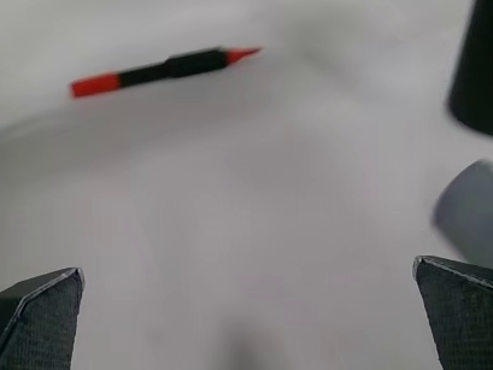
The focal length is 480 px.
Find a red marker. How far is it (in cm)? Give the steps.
Position in the image: (205, 62)
Opposite edges: (71, 88), (261, 50)
Size in the image = √((261 − 71)² + (88 − 50)²) = 194 px
Actual size ≈ 13.8 cm
Distance = focal length × actual size ÷ size in the image = 480 × 13.8 ÷ 194 = 34.1 cm
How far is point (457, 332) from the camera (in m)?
0.086
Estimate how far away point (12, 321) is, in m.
0.069
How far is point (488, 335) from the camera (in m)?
0.075
